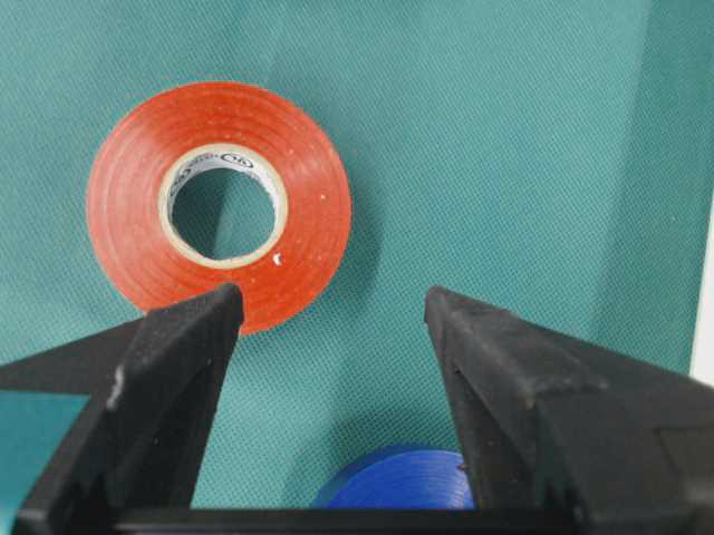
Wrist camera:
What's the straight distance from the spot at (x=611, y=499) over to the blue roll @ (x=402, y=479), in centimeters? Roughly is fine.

13 centimeters.

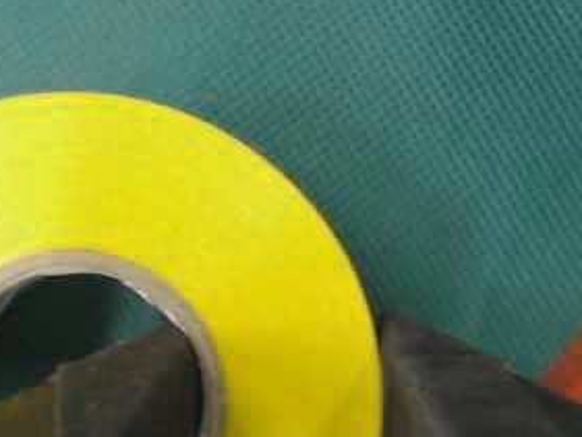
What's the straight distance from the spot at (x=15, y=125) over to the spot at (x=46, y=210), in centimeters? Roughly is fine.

1 centimeter.

